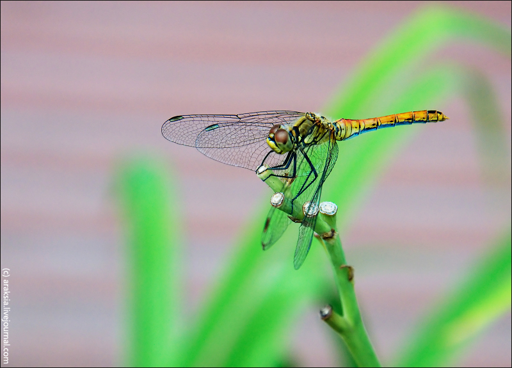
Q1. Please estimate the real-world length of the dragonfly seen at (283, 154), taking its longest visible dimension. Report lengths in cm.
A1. ~5cm

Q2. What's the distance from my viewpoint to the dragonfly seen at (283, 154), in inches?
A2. ~4in

